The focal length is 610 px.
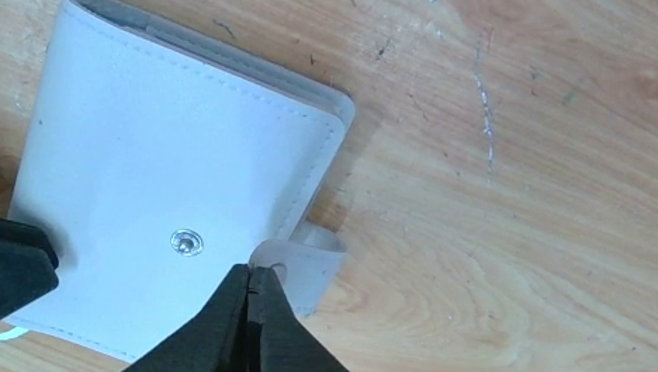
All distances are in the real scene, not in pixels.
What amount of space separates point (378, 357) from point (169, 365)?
0.439 feet

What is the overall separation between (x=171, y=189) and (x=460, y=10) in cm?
8.7

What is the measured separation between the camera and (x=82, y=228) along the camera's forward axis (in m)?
0.165

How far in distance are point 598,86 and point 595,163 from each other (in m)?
0.023

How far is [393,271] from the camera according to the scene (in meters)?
0.190

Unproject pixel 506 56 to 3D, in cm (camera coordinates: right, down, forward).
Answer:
(4.6, -3.3, 16.2)

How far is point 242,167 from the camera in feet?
0.511

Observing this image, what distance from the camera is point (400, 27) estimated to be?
0.157 meters

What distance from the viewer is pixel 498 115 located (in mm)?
169

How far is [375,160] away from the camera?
173 millimetres

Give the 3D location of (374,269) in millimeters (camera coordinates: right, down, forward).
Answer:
(14, 26, 190)

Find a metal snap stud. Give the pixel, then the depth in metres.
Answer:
[183,242], 0.167 metres

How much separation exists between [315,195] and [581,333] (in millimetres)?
106

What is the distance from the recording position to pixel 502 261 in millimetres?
190

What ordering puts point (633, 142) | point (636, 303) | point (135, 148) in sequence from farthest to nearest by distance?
point (636, 303) → point (633, 142) → point (135, 148)

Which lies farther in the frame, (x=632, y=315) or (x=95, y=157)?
(x=632, y=315)

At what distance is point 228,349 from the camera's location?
9.1 centimetres
